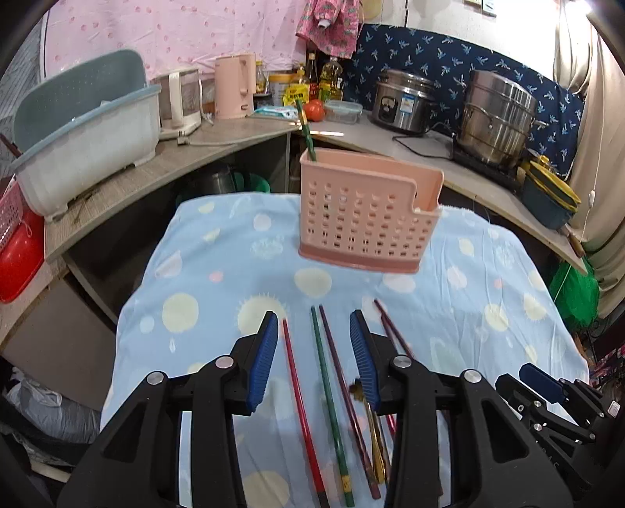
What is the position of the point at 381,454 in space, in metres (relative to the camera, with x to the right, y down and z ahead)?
(0.066, 0.195, 0.166)

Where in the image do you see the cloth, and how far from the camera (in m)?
(219,250), 0.337 m

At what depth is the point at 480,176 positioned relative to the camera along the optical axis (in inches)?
25.47

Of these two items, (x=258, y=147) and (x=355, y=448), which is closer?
(x=355, y=448)

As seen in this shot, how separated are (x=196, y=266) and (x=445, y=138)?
1.207 m

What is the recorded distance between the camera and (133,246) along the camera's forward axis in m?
0.687

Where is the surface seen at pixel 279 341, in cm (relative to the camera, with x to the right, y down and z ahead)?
(-3.8, 9.9, 25.7)

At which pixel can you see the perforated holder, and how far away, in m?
[367,219], 0.292 m

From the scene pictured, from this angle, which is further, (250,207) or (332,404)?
(250,207)

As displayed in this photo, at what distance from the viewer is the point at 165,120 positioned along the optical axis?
56.5 cm

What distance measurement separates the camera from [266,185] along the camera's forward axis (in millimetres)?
831

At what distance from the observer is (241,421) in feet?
0.611

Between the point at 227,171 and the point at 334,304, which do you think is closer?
the point at 334,304

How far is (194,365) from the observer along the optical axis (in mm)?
221

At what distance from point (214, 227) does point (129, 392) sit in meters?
0.281

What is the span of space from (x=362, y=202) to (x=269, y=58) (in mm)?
1074

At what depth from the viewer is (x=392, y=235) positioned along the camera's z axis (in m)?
0.303

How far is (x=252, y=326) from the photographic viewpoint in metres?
0.266

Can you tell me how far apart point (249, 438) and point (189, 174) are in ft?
2.479

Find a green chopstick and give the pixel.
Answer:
(307, 133)
